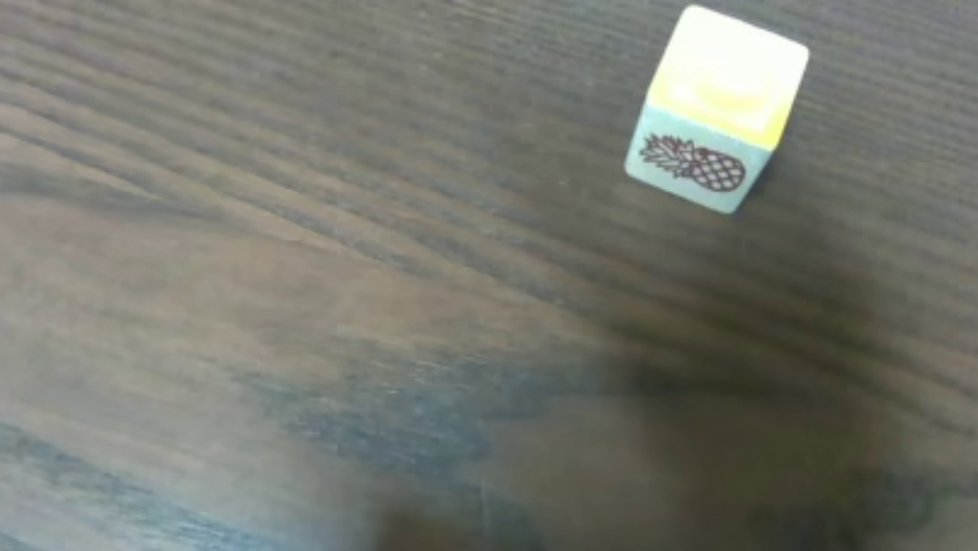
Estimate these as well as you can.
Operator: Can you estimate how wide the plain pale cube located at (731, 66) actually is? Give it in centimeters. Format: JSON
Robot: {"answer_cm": 3.0}
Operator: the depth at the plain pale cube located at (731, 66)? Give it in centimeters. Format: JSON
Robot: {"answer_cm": 17.1}
